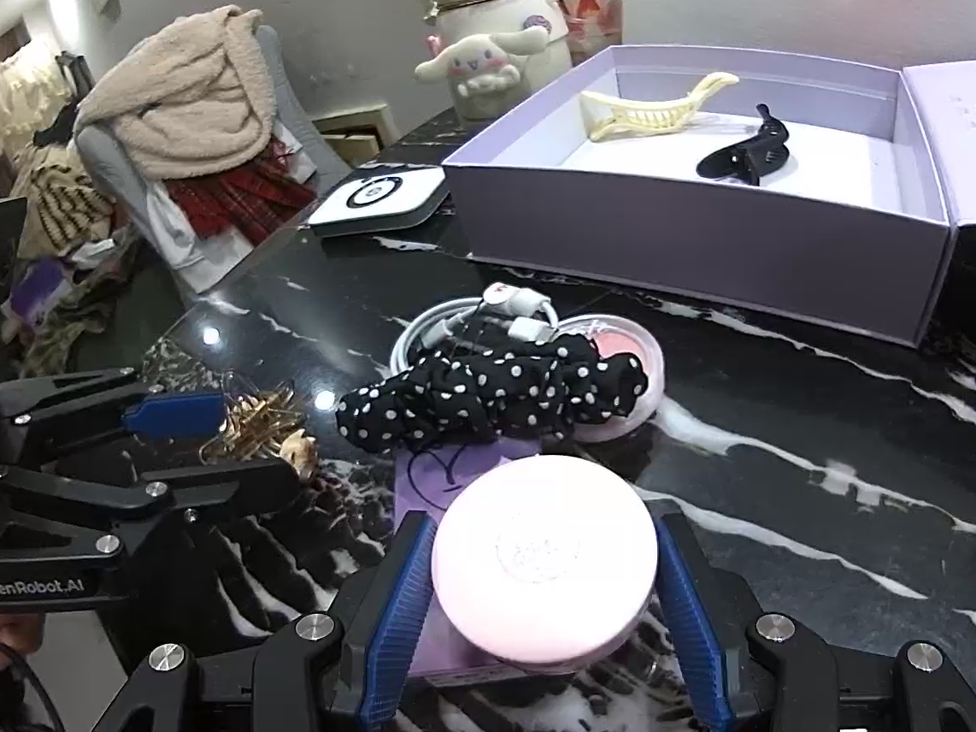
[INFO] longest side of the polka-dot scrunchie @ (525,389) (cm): 10.1
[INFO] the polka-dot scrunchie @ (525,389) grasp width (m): 0.026
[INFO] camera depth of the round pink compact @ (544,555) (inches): 4.2
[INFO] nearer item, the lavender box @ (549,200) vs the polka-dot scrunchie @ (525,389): polka-dot scrunchie
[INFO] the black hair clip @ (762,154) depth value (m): 0.259
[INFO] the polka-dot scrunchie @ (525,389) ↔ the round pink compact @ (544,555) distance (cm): 6.0
